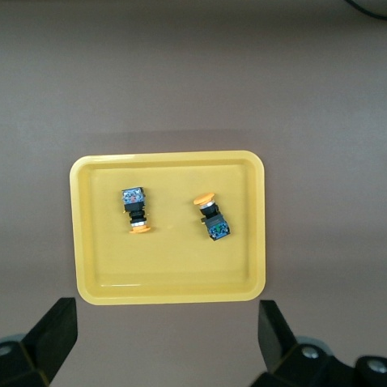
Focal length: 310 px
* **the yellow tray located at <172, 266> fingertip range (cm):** 42.0
